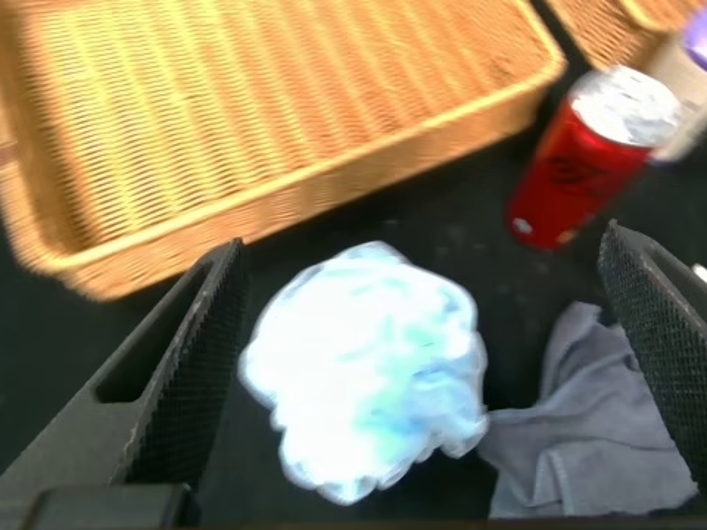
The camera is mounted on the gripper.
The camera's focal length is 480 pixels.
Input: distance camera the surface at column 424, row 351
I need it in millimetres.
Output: 249 mm
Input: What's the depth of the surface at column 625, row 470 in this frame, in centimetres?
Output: 28.3 cm
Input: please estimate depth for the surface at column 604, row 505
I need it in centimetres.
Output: 28.9 cm
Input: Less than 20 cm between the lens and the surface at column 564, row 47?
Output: No
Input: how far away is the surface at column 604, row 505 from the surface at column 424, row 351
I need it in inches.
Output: 6.6 in
